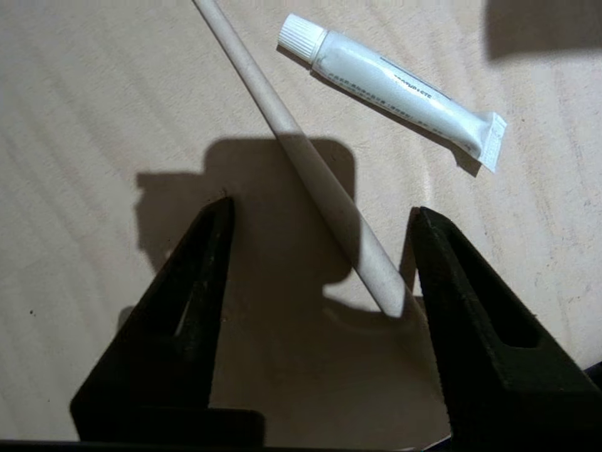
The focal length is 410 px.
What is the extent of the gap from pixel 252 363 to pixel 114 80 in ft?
0.28

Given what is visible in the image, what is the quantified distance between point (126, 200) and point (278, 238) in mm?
46

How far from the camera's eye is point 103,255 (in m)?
0.12

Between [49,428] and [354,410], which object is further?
[49,428]

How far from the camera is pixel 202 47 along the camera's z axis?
0.11m

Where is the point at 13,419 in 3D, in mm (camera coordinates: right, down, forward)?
(-93, 63, 127)

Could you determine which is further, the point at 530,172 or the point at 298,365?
the point at 530,172

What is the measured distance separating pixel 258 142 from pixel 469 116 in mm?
59

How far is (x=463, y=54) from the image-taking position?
0.388 ft

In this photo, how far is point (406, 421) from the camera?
104 millimetres

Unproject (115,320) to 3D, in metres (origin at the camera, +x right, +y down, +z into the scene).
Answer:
(-0.057, 0.029, 0.124)

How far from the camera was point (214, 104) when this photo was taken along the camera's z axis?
11.5cm

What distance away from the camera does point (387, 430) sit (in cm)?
10.4

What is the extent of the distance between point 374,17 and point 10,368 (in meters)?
0.15

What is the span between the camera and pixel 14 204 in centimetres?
11.5

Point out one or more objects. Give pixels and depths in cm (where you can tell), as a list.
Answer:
- white toothbrush handle (328, 194)
- small white toothpaste tube (390, 88): 10.7 cm

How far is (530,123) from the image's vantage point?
125 mm
